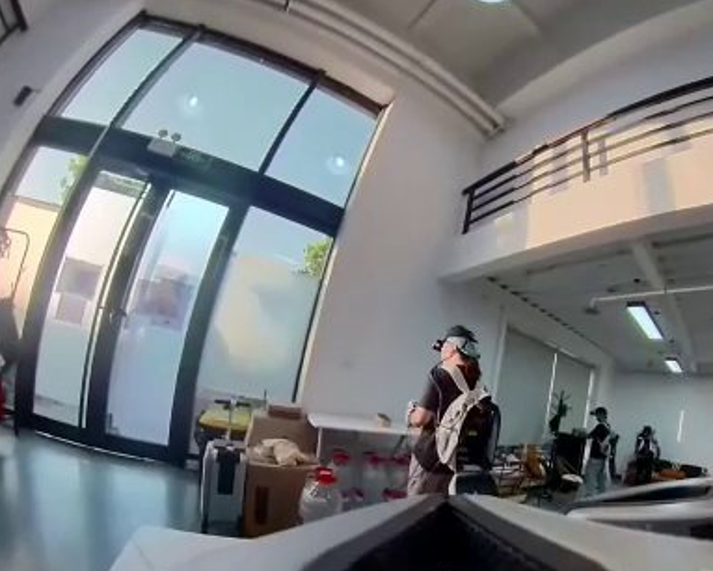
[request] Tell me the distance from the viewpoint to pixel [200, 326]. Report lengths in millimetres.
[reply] 2385
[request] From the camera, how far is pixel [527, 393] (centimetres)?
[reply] 324.3
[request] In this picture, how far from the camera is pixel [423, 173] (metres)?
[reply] 3.204
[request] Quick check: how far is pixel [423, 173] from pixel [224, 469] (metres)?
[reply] 3.277
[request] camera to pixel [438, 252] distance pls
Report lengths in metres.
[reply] 3.035
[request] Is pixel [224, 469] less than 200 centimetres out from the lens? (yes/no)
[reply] yes
